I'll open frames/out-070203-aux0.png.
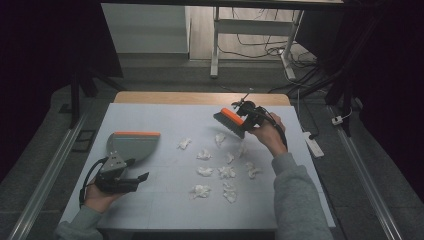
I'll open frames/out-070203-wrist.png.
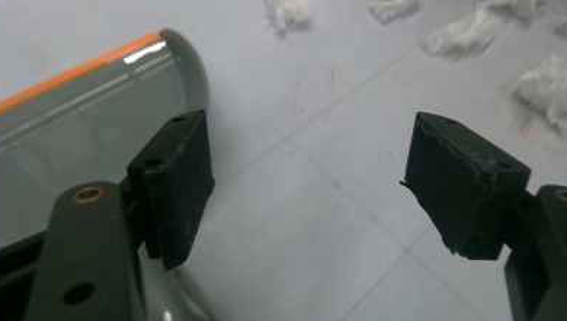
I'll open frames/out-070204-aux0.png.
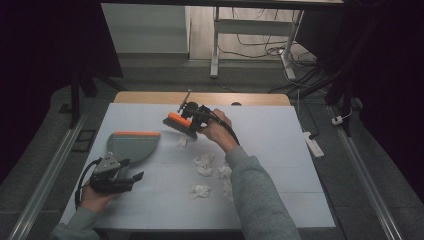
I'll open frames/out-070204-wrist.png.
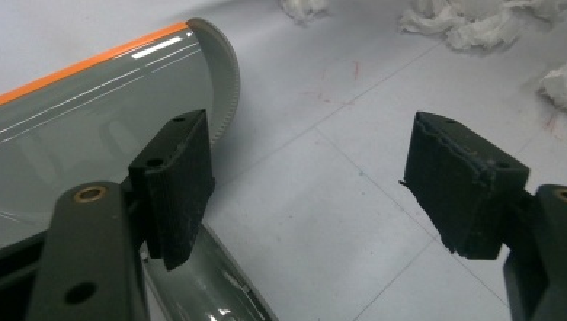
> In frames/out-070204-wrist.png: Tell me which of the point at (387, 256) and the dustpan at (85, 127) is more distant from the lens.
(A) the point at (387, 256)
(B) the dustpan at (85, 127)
B
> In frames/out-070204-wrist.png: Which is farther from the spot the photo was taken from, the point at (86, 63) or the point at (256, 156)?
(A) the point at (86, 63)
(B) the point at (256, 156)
A
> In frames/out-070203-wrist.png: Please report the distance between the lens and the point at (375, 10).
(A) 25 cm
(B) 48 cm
A
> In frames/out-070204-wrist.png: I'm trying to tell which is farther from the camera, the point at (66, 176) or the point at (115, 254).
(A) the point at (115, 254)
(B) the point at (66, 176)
B
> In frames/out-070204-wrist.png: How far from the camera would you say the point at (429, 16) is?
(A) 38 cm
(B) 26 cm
B
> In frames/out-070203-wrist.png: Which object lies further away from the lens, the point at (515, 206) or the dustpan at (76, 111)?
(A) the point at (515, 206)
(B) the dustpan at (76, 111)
B
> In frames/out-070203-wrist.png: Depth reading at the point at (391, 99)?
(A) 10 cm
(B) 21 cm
B
